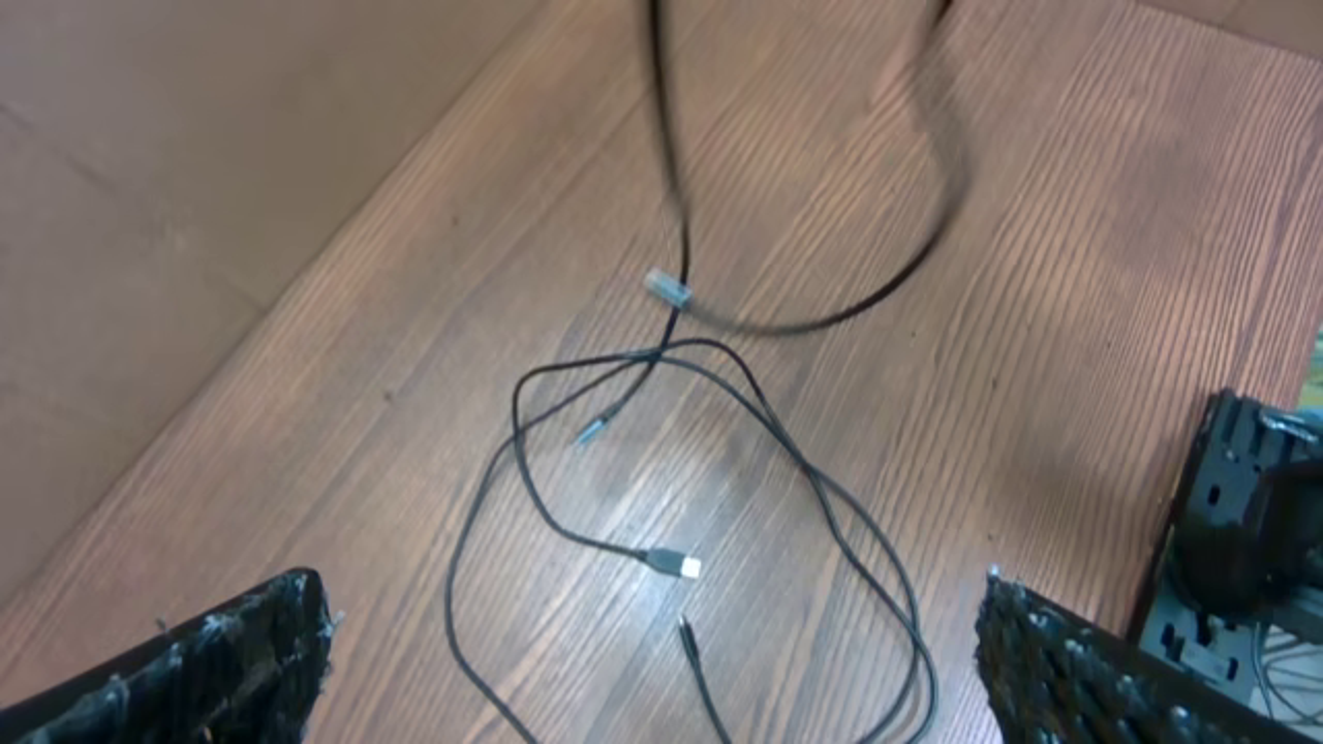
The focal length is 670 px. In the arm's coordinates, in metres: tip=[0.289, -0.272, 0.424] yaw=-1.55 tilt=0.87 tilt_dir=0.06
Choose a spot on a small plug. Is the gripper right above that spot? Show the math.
Small plug: at (668, 561)
Where the gripper would land: (690, 655)
Error right in the picture ≈ -0.017 m
Error up in the picture ≈ 0.068 m
Picture right, in the arm's axes = (cos(yaw), sin(yaw)) = (cos(-1.55), sin(-1.55)) = (0.021, -1.000)
Picture up, in the arm's axes = (-sin(yaw), cos(yaw)) = (1.000, 0.021)
Move = error right × picture right + error up × picture up = -0.017 × (0.021, -1.000) + 0.068 × (1.000, 0.021) = (0.068, 0.018) m
Target = tip + move = (0.289, -0.272) + (0.068, 0.018) = (0.357, -0.254) m
Length of the move = √(0.068² + 0.018²) = 0.070 m
Lined up (within 0.02 m)? 0.070 ≥ 0.02, so no
